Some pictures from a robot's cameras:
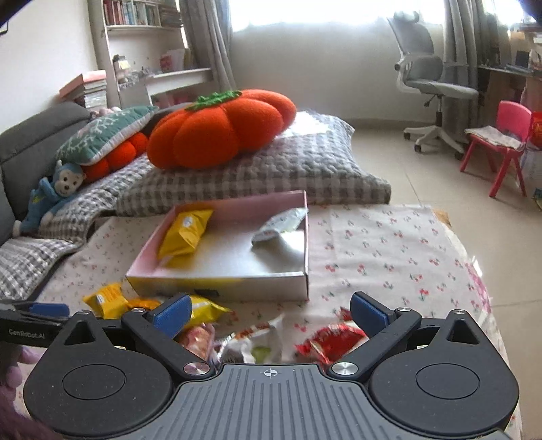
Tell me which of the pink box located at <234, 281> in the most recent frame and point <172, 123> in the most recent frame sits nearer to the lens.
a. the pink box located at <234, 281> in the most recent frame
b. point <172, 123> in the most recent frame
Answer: a.
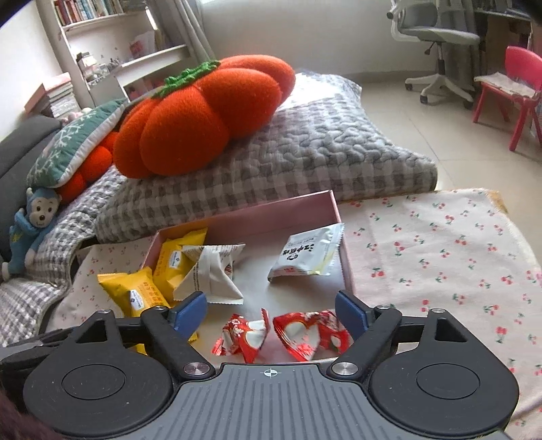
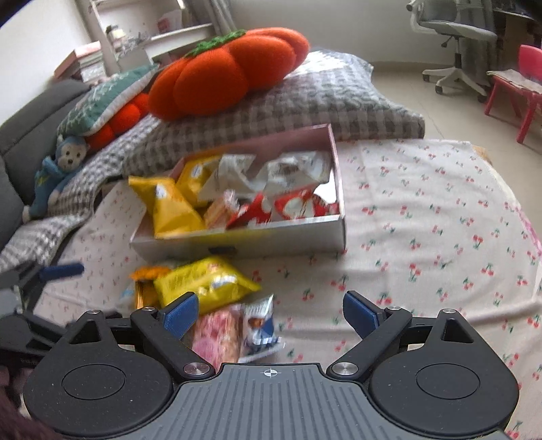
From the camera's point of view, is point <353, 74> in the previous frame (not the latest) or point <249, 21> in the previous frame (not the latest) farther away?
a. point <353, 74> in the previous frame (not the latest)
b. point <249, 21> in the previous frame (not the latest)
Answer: a.
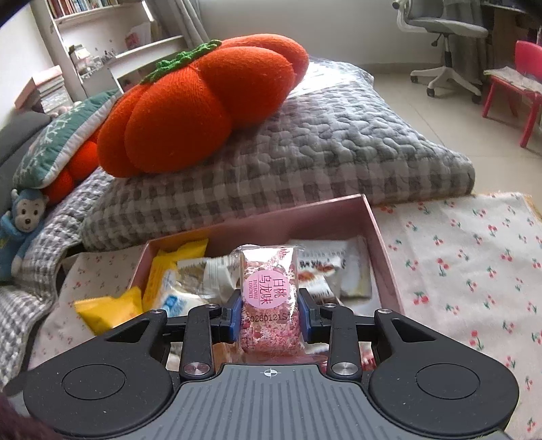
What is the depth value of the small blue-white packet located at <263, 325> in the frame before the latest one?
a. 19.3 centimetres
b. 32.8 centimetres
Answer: a.
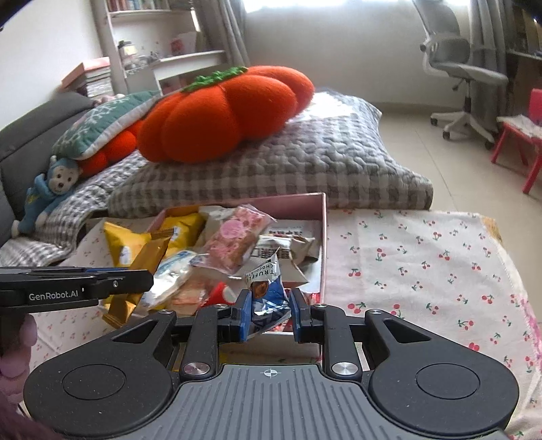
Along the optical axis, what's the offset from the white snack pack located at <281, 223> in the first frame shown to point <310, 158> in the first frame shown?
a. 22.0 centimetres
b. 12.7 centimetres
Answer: b.
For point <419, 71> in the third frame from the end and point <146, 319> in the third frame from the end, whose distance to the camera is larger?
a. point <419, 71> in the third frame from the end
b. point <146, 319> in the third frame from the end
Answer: a.
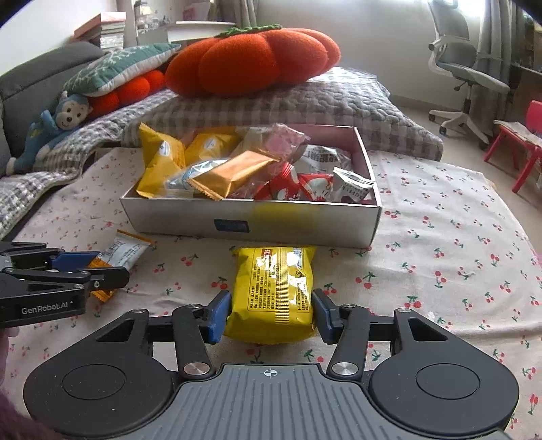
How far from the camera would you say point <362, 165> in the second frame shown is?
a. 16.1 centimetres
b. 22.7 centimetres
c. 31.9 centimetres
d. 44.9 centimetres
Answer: c.
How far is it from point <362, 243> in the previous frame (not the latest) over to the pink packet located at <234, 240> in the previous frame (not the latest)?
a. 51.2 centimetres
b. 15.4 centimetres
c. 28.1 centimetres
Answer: b.
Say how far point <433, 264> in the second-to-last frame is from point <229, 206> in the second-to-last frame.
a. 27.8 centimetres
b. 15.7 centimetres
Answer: a.
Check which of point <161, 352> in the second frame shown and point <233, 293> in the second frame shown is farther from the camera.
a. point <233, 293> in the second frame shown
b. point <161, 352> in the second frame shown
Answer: a.
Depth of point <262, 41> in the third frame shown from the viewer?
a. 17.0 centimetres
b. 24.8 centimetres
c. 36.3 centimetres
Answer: c.
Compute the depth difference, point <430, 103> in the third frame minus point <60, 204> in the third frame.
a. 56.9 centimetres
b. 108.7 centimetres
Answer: a.
